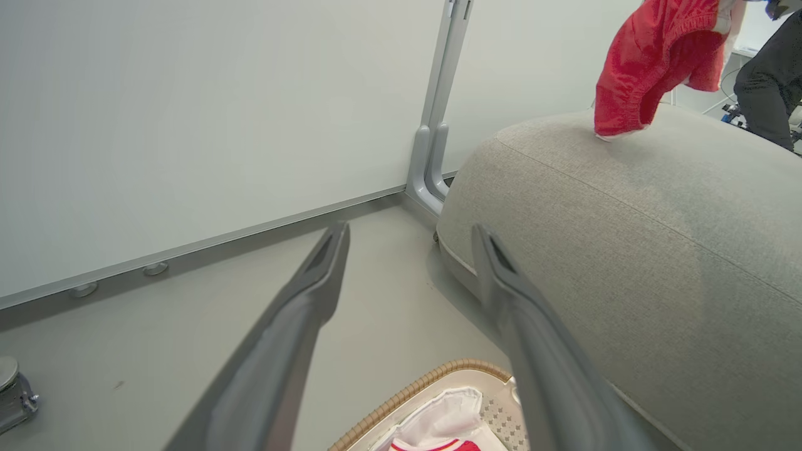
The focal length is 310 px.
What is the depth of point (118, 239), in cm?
40.8
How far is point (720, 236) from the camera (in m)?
0.301
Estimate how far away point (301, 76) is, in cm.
45.5
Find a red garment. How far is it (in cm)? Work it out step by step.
Pixel: (645, 62)
Edge pixels: (610, 47), (719, 84)
Size in the image = √((719 - 610)² + (84 - 47)²) = 115 px
Physical size ≈ 12.8 cm
Depth = focal length · physical size / size in the image = 310 · 12.8 / 115 = 34.5 cm
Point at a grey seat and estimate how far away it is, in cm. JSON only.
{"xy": [626, 250], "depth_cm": 33.6}
